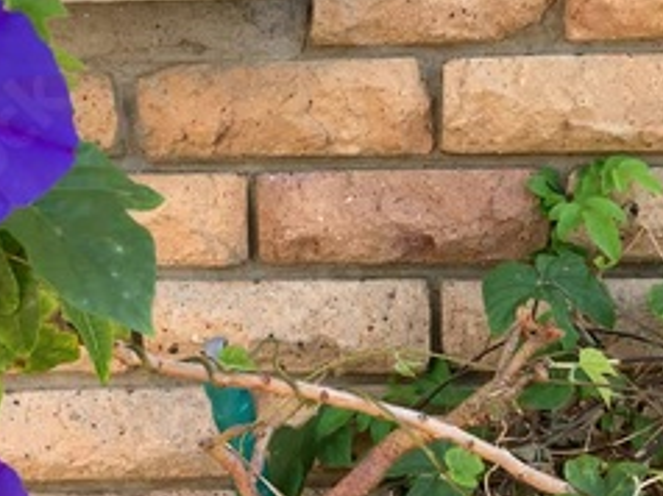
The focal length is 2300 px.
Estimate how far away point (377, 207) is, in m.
1.485
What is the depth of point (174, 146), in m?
1.477
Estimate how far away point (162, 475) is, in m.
1.549
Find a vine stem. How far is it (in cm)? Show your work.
Position in the image: (357, 405)
Opposite edges: (118, 349), (569, 489)
Apparent span = sqrt((569 - 118)^2 + (489 - 349)^2) = 472 px
Real span: about 24.5 cm
Depth = focal length * real span / apparent span = 2300 * 24.5 / 472 = 119.4 cm
